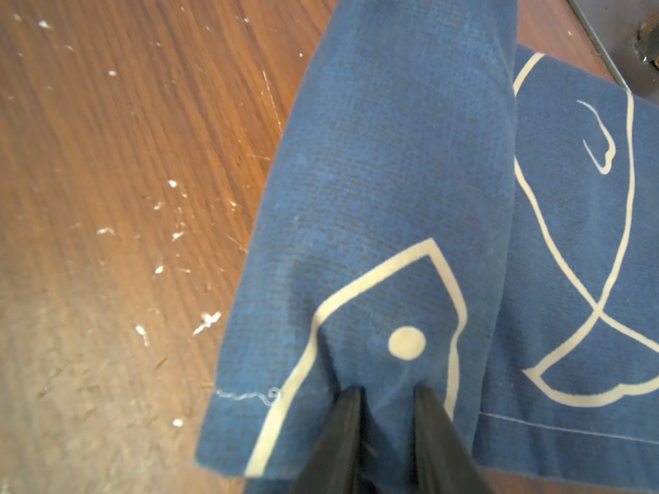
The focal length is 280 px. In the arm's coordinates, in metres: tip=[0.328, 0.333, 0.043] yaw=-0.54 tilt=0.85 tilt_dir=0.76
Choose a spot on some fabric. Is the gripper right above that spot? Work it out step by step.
Fabric: pixel (545, 283)
Spot straight below the gripper: (368, 404)
Offset right in the picture: about 0.093 m
Offset up in the picture: about 0.047 m
Picture right, in the arm's axes = (cos(yaw), sin(yaw)) = (cos(-0.54), sin(-0.54)) = (0.858, -0.514)
Picture up, in the arm's axes = (-sin(yaw), cos(yaw)) = (0.514, 0.858)
Move = offset right * picture right + offset up * picture up = 0.093 * (0.858, -0.514) + 0.047 * (0.514, 0.858) = (0.104, -0.007) m
New position = tip + move = (0.328, 0.333) + (0.104, -0.007) = (0.432, 0.326) m
Distance to move = sqrt(0.104^2 + (-0.007)^2) = 0.104 m
Lined up (within 0.02 m)? 0.104 >= 0.02, so no
